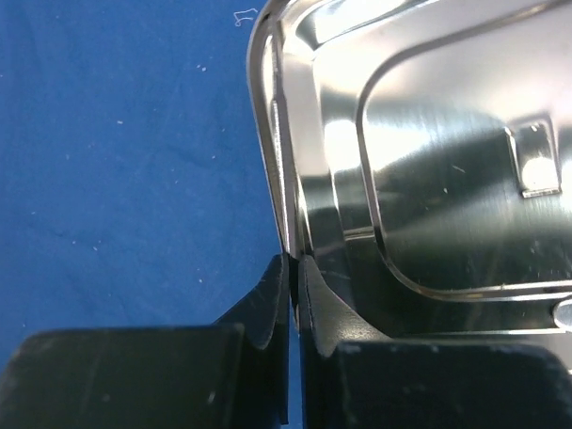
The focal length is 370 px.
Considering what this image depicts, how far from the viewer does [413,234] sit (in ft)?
0.425

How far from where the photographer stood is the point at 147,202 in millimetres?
185

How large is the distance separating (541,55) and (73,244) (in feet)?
0.759

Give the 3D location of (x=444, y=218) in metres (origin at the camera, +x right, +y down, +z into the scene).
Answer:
(0.054, 0.001, 0.125)

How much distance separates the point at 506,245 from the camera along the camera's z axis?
0.117 m

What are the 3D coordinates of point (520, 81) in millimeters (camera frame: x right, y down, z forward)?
(72, -41, 111)

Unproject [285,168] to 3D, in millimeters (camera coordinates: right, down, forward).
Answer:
(0, -18, 147)

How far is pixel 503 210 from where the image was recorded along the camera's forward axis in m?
0.117

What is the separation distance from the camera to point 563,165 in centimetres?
10.9

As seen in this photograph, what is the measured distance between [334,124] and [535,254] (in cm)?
8.1

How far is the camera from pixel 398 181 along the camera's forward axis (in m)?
0.131

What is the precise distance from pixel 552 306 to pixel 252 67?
0.137 meters

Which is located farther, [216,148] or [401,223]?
[216,148]

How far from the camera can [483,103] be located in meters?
0.116

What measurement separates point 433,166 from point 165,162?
0.120 m

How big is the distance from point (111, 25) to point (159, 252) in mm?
112

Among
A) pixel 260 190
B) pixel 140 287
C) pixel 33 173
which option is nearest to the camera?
pixel 260 190

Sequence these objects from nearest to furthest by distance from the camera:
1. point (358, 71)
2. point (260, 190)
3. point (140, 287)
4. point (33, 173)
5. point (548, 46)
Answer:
point (548, 46)
point (358, 71)
point (260, 190)
point (140, 287)
point (33, 173)

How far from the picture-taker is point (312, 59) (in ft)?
0.456

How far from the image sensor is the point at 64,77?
0.655 ft

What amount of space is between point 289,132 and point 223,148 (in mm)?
34

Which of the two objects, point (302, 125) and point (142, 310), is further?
point (142, 310)

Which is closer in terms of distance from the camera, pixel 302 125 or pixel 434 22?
pixel 434 22
